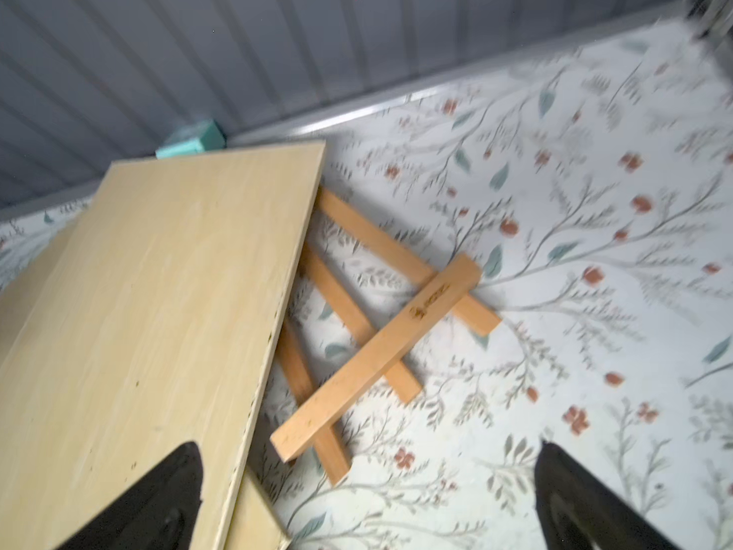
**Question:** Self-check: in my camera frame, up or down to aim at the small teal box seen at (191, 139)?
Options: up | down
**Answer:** up

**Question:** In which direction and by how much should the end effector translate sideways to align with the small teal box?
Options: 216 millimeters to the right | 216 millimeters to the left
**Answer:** 216 millimeters to the left

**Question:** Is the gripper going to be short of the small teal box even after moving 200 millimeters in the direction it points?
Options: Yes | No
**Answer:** Yes

